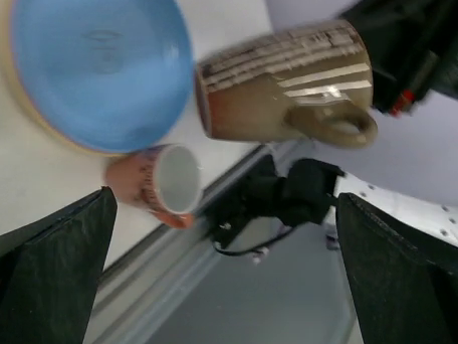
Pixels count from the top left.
**If this image were rotated a full 360 degrees, on which side of the pink mug seen at (x=144, y=188) would the dark brown mug seen at (x=284, y=86) be, left or right?**
right

**From the camera's view, which of the two is not the rightmost: the dark brown mug seen at (x=284, y=86) or the pink mug seen at (x=144, y=188)?**
the pink mug

**If they were exactly equal in size, which would fill less of the frame: the dark brown mug seen at (x=284, y=86) or the pink mug seen at (x=144, y=188)?**
the pink mug

**In the OpenGL convention, where the camera looks down the negative z axis, which object has a z value nearer to zero, the pink mug seen at (x=144, y=188) or the dark brown mug seen at (x=284, y=86)?**
the dark brown mug

